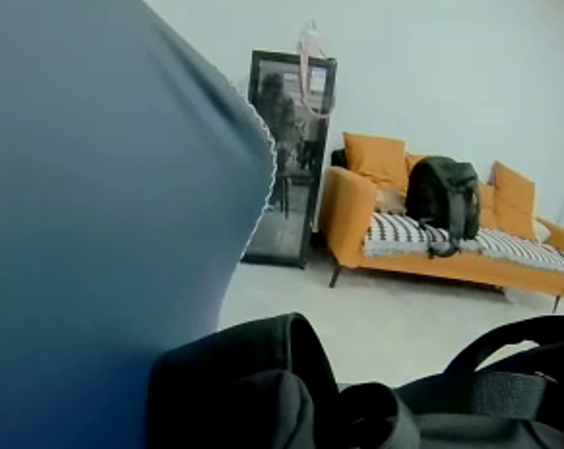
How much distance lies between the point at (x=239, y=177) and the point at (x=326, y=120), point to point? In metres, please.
1.267 metres.
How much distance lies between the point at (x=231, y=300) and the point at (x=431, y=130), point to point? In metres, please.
1.558 metres.
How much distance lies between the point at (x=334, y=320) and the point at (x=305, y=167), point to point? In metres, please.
0.734 metres.
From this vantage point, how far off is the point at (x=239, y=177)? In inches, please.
9.0 inches.
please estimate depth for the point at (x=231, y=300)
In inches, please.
47.3 inches.
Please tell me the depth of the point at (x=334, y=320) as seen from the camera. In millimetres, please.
1150 millimetres.
